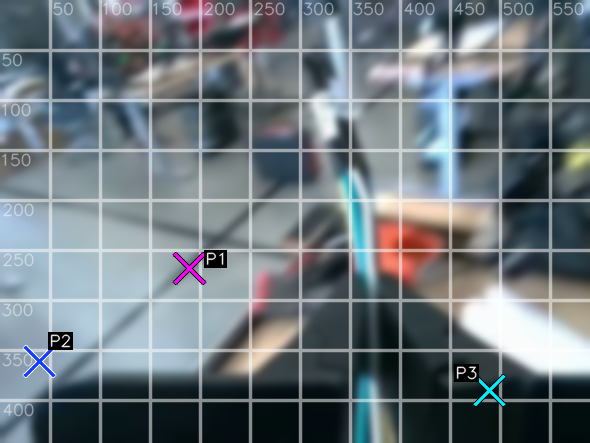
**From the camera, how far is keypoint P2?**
2.19 m

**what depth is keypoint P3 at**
0.04 m

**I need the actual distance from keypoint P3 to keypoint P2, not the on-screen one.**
2.63 m

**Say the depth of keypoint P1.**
2.55 m

